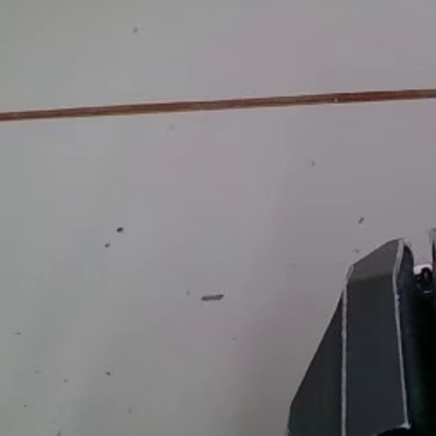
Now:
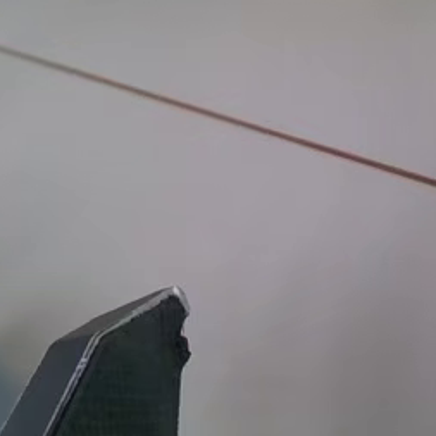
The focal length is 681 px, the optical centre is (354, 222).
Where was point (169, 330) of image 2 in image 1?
on the gripper
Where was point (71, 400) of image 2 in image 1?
on the gripper
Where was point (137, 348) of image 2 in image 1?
on the gripper
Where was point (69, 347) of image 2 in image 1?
on the gripper
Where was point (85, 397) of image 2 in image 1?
on the gripper
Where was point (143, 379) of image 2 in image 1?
on the gripper
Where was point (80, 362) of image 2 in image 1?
on the gripper
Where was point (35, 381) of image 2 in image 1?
on the gripper
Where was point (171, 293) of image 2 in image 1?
on the gripper
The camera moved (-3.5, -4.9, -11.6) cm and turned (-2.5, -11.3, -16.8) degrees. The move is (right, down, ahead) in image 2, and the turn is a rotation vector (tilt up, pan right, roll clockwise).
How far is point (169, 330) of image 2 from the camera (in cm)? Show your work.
Match in image 1: it moves with the camera, so can't triangulate
Depth ≈ 10.0 cm
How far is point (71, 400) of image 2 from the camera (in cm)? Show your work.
Match in image 1: it moves with the camera, so can't triangulate
Depth ≈ 7.0 cm
